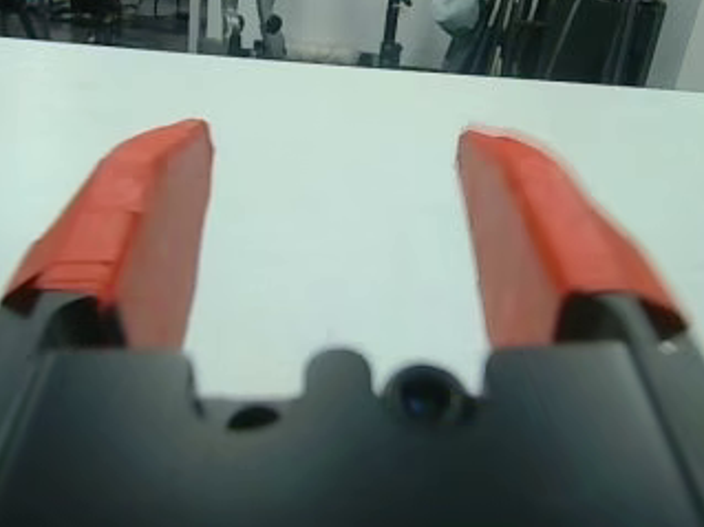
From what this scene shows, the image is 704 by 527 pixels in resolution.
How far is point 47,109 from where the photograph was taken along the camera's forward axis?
453 millimetres

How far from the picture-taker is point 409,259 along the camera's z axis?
1.048ft

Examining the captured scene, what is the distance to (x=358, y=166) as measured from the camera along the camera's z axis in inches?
17.04

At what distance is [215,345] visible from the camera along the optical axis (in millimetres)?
235

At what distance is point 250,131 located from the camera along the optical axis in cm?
47.3

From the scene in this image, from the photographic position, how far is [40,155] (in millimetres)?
371
